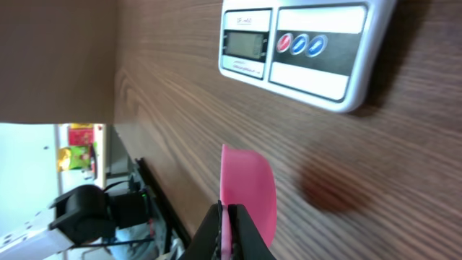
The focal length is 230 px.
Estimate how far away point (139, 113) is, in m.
0.58
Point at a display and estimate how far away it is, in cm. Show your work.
Location: (244, 44)
Endpoints: (243, 56), (245, 33)
Span in the image = √((245 - 243)² + (56 - 33)²) = 23 px
Actual span ≈ 2.0 cm
Depth = focal length · actual span / span in the image = 230 · 2.0 / 23 = 20.0 cm
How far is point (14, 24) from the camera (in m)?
0.66
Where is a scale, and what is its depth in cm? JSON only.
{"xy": [300, 44], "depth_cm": 16.1}
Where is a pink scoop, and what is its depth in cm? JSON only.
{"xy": [247, 188], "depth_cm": 13.4}
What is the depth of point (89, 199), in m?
0.38
